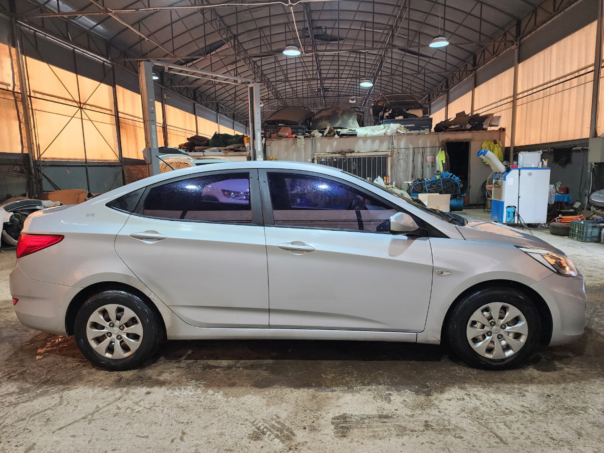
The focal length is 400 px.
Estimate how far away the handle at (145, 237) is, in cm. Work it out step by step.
Edges: (129, 236), (166, 237)
Actual size ≈ 24.1 cm
Size in pixels = √((166 − 129)² + (237 − 236)²) = 37 px
Distance = focal length × actual size ÷ size in pixels = 400 × 24.1 ÷ 37 = 260.5 cm
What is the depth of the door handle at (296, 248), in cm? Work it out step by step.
Edges: (277, 245), (315, 249)
Actual size ≈ 24.8 cm
Size in pixels = √((315 − 277)² + (249 − 245)²) = 38 px
Distance = focal length × actual size ÷ size in pixels = 400 × 24.8 ÷ 38 = 261.1 cm
